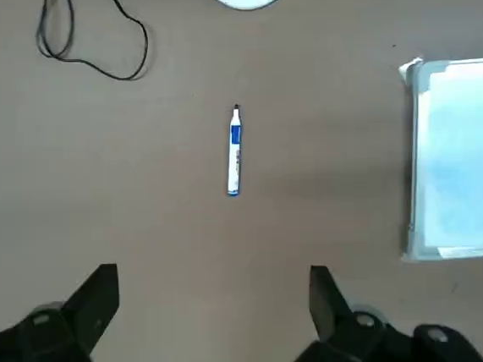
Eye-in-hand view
the marker at (233, 151) depth from viewpoint = 49.4 centimeters
hand lateral shift for the marker at (233, 151) = Right: 0.3 centimeters
